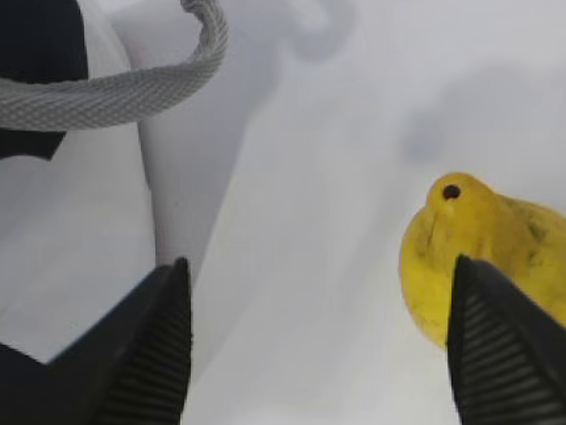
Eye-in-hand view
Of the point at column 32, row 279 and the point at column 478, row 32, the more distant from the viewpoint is the point at column 478, row 32.
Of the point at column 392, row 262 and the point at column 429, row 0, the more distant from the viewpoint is the point at column 429, row 0.
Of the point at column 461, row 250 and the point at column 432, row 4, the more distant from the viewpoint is the point at column 432, row 4.
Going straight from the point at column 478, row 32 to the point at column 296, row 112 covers 10.1 centimetres.
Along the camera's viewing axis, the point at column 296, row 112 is 32.5 centimetres out.
